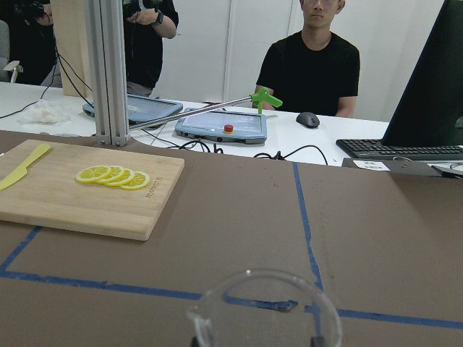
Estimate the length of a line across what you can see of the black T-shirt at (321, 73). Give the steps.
True size: about 46.4 cm
Endpoints: (261, 69), (358, 76)
Apparent size = sqrt((358 - 261)^2 + (76 - 69)^2) = 97 px
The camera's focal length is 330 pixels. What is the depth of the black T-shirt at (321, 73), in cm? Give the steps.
Distance = focal length * true size / apparent size = 330 * 46.4 / 97 = 157.9 cm
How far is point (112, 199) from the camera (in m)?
0.530
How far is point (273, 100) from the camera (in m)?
1.284
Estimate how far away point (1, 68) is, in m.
2.251
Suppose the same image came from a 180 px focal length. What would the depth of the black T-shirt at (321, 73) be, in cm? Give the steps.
Distance = focal length * true size / apparent size = 180 * 46.4 / 97 = 86.1 cm
